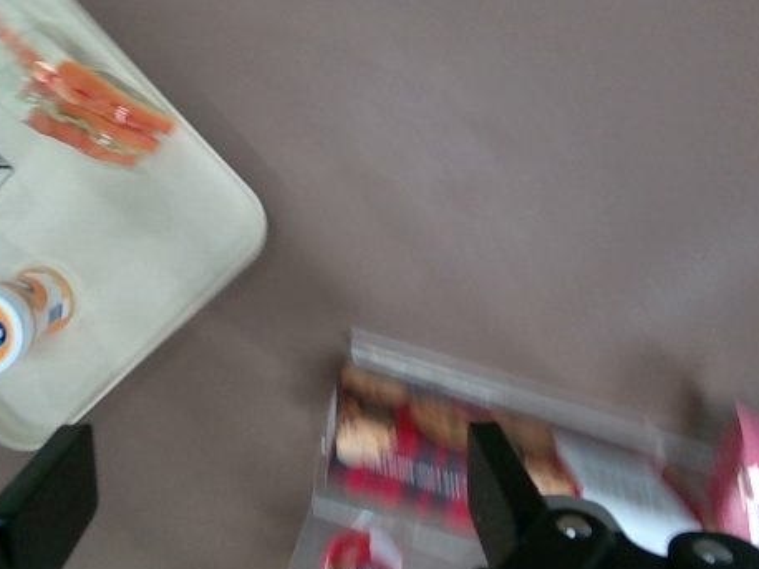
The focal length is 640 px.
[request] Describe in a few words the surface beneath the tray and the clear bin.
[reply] A plain greyish-brown surface
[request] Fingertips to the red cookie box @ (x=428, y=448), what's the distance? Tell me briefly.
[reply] The separation between the fingertips and the red cookie box @ (x=428, y=448) measures 23 cm.
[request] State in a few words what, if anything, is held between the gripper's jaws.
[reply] Nothing, the jaws are empty
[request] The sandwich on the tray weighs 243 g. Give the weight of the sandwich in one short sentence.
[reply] The sandwich weighs 243 g.
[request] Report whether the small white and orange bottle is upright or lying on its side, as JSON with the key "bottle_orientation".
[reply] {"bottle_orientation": "lying on its side"}
